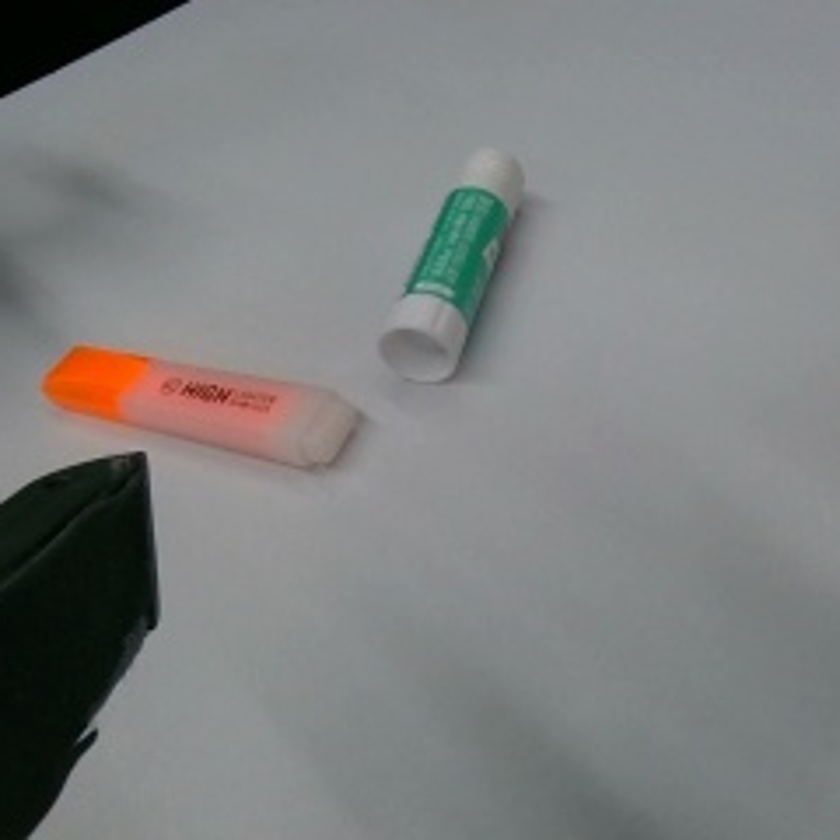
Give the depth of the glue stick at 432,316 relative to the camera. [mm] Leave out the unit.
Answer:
227
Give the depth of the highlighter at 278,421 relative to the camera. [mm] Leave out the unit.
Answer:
224
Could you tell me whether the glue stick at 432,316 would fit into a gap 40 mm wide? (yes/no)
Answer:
yes
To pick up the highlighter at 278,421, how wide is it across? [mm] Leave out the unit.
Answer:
24
